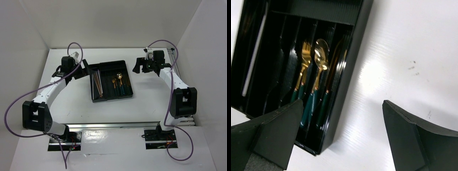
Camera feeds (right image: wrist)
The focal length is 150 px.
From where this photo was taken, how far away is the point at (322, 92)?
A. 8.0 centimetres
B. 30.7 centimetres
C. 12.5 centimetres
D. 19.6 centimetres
B
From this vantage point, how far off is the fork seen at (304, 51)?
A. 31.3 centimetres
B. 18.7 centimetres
A
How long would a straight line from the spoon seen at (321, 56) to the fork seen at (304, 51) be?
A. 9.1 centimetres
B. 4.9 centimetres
B
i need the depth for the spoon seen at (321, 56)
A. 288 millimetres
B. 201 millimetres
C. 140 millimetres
A
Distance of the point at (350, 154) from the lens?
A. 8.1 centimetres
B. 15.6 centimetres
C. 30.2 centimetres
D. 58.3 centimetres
C
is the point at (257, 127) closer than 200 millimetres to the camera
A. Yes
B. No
A
